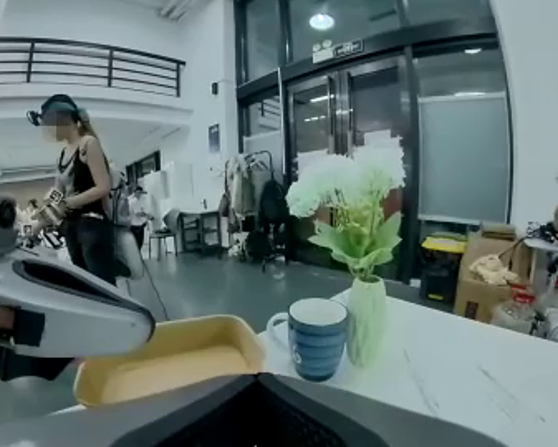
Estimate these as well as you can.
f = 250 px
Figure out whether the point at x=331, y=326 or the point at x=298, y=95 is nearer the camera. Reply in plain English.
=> Depth-wise, of the point at x=298, y=95 and the point at x=331, y=326, the nearer is the point at x=331, y=326.
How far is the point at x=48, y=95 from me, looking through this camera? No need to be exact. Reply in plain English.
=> From the viewpoint of this photo, the point at x=48, y=95 is 264 centimeters away.
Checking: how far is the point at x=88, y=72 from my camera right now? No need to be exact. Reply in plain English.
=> The depth of the point at x=88, y=72 is 314 centimeters.
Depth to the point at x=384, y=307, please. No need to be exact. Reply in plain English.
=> The camera is separated from the point at x=384, y=307 by 31 centimeters.
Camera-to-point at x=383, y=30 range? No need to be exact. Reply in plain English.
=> In this image, the depth of the point at x=383, y=30 is roughly 250 centimeters.
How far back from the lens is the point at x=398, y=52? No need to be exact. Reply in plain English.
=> In this image, the depth of the point at x=398, y=52 is roughly 238 centimeters.
